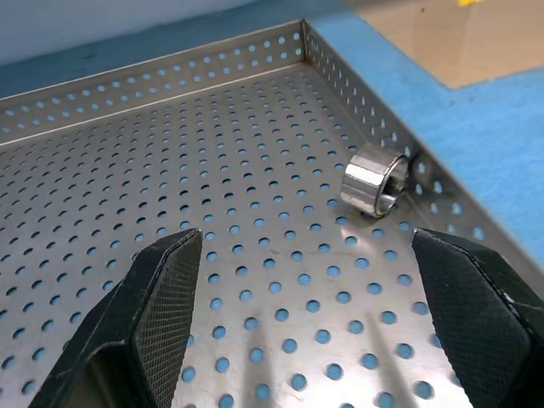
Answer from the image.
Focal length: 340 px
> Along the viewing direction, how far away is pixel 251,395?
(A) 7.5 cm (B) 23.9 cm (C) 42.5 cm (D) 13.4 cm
D
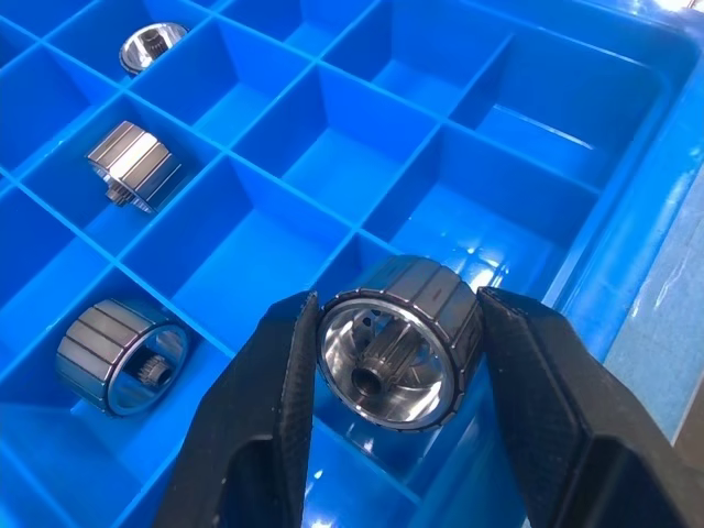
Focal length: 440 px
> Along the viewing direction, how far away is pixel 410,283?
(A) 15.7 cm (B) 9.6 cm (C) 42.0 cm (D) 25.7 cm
B
